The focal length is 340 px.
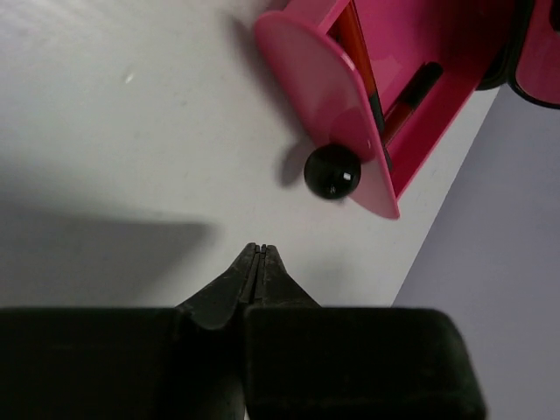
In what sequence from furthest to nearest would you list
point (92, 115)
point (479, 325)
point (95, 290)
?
point (479, 325) → point (95, 290) → point (92, 115)

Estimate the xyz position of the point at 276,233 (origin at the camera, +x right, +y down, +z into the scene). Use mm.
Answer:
(2, 12, 216)

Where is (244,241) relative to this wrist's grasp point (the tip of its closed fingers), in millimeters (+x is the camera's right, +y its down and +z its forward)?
(-11, -1, 44)

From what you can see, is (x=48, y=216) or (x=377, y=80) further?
(x=377, y=80)

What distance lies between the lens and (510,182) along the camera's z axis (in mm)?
597

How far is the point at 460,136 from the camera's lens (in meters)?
0.50

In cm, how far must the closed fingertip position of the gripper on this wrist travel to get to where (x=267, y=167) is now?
5.1

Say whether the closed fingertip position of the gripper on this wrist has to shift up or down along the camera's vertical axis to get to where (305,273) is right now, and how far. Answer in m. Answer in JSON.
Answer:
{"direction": "down", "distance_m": 0.032}

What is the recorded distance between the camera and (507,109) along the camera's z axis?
0.61m

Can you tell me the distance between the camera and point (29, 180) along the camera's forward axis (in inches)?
3.87

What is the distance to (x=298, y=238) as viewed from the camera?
0.24 m

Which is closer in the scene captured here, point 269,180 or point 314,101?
point 314,101

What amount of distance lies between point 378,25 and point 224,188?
12.3 cm

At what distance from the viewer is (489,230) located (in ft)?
2.00

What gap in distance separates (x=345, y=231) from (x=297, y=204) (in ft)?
0.32

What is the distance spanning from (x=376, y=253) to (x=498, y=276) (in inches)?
13.18

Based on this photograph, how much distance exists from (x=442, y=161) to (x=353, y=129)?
379 mm

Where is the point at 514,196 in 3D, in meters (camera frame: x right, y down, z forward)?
(0.419, -0.030, 0.592)

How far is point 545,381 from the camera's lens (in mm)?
552

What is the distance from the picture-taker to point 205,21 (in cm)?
11.8

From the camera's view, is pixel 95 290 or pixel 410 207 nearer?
pixel 95 290

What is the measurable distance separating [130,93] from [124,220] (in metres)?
0.05

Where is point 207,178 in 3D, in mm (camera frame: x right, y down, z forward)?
(-29, -15, 152)

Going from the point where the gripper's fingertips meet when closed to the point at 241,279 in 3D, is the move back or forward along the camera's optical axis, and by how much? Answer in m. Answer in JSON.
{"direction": "back", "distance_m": 0.049}

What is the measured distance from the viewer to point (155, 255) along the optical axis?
147 mm

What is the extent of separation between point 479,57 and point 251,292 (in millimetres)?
261

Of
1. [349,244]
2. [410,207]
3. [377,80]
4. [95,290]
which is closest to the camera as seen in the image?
[95,290]
